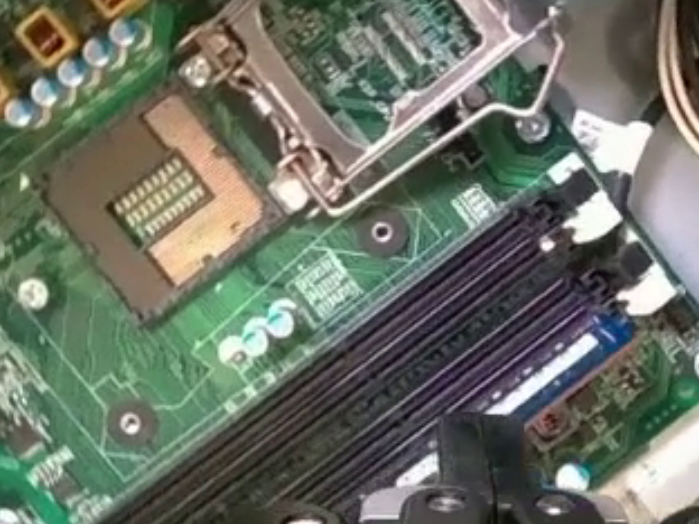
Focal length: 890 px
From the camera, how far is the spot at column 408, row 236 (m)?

about 0.208 m

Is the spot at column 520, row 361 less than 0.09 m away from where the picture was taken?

no

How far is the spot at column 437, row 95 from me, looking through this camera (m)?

about 0.185 m

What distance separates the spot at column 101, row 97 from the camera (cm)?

about 20.6 cm

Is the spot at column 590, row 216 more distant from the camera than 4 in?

yes

